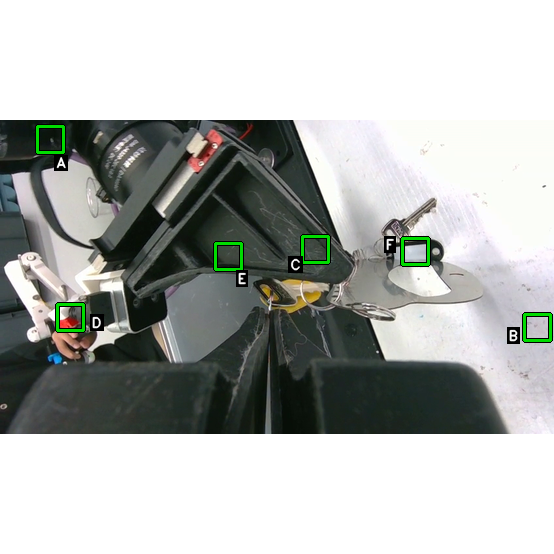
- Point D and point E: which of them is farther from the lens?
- point D
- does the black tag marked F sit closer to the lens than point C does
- nope
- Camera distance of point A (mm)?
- 147 millimeters
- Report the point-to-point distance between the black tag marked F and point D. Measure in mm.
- 273 millimeters
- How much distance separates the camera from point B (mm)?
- 198 millimeters
